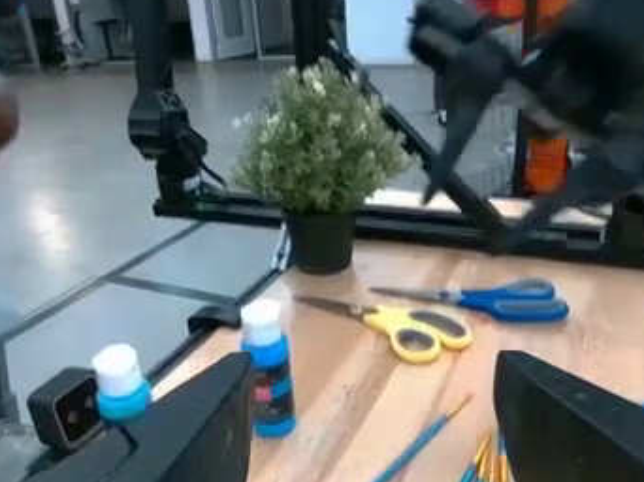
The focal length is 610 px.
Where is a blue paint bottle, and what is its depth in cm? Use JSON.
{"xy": [266, 343], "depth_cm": 42.7}
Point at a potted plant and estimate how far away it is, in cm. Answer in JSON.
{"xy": [321, 155], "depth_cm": 58.9}
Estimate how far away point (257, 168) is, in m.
0.607
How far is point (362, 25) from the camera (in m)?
5.077
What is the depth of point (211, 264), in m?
2.696
